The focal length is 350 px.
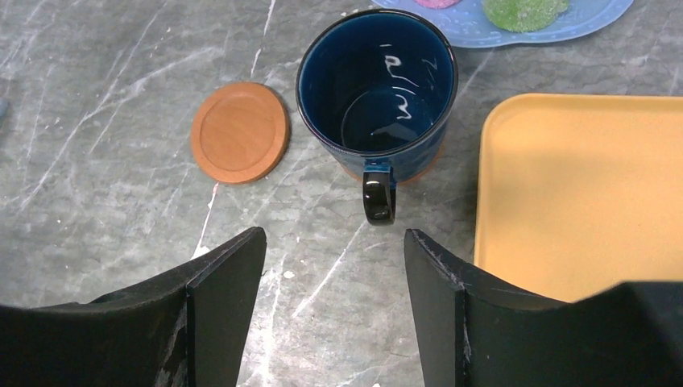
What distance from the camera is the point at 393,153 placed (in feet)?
0.594

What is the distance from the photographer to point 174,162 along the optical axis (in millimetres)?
314

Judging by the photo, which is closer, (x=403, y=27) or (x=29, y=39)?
(x=403, y=27)

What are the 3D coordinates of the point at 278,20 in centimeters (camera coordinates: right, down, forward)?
(-6.3, -15.6, 31.7)

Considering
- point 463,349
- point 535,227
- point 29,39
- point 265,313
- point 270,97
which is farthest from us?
point 29,39

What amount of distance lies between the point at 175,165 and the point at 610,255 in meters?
0.350

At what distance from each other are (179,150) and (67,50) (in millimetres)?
181

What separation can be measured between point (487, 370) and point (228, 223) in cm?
26.4

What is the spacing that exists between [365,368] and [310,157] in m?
0.168

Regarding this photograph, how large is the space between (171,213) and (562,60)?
34.4cm

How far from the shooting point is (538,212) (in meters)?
0.249

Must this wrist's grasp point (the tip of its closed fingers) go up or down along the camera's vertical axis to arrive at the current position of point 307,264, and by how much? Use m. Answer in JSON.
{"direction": "down", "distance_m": 0.039}

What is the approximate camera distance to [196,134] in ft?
1.003

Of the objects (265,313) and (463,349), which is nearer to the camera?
(463,349)

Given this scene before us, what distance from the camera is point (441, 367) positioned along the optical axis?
0.293 feet

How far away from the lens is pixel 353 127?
0.276 metres

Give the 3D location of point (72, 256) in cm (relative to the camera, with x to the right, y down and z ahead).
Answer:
(-25.4, 6.0, 31.8)

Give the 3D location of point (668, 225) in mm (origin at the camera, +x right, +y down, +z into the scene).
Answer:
(217, 23, 233)

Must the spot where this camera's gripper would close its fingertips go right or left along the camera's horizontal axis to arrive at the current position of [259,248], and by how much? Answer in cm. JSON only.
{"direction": "left", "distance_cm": 3.1}

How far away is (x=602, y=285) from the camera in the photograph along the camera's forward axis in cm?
23.4

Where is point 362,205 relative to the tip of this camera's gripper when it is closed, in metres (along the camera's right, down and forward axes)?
(0.017, -0.008, 0.127)

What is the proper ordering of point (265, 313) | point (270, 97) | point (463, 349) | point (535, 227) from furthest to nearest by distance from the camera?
point (270, 97), point (265, 313), point (535, 227), point (463, 349)

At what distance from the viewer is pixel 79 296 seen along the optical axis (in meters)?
0.311

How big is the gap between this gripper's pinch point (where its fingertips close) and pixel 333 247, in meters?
0.129

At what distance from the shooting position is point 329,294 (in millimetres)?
270

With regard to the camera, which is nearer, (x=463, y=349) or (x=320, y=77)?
(x=463, y=349)

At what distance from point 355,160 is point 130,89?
0.270m
